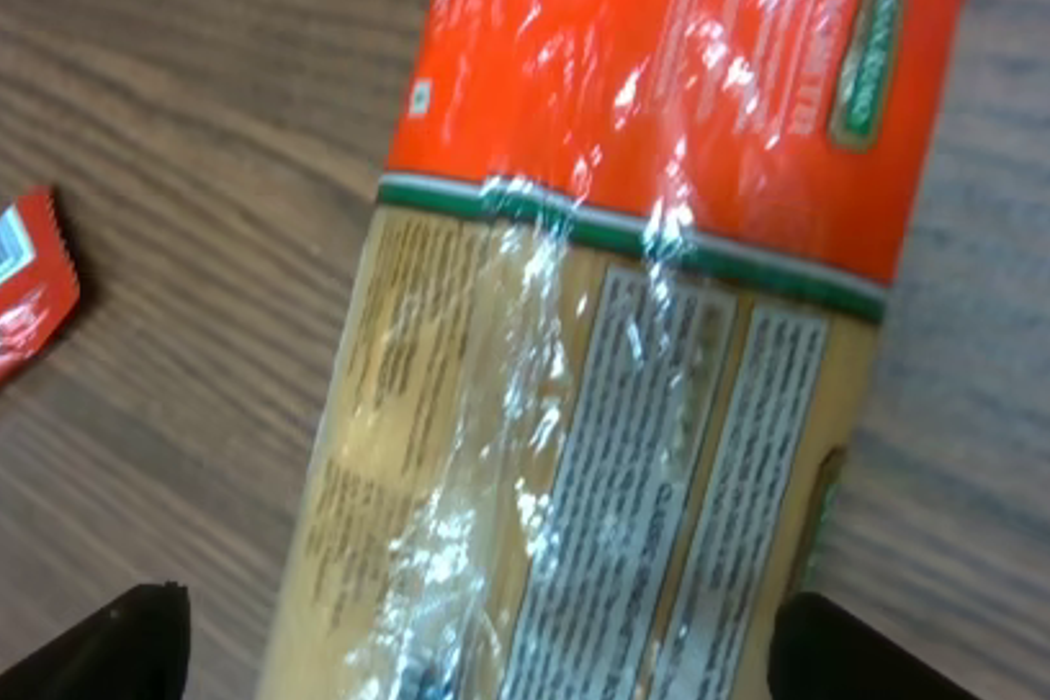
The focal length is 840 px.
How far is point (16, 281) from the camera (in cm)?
18.9
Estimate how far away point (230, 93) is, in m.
0.183
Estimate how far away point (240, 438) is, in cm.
17.8
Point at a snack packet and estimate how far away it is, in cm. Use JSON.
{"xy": [660, 150], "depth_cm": 11.7}
